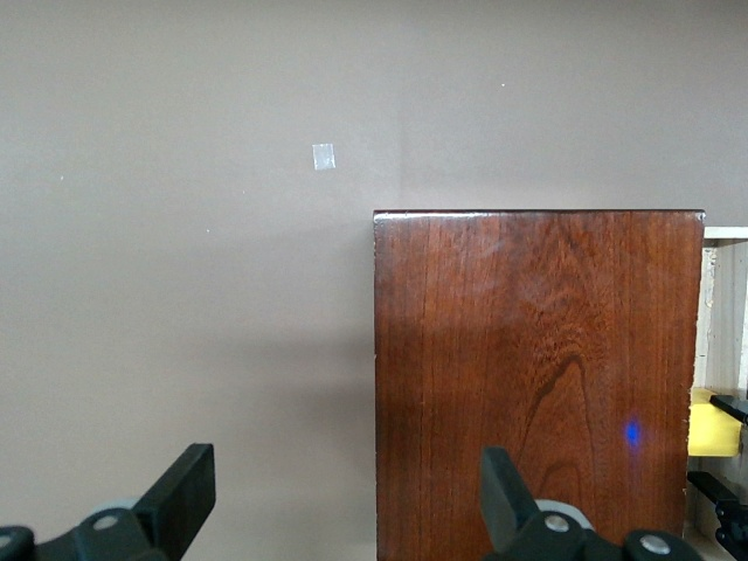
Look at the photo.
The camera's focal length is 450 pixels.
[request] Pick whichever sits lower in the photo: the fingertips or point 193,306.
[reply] In the photo, the fingertips appear lower than point 193,306.
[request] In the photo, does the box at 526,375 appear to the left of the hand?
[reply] no
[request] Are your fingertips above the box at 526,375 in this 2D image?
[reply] No.
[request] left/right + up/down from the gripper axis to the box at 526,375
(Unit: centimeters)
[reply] In the gripper's frame, pointing the fingers straight at the box at 526,375 calls for a shift of 12.7 cm right and 2.6 cm down.
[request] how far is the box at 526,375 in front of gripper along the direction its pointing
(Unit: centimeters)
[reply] For the fingertips to be even with the box at 526,375, the arm must advance 19.1 cm.
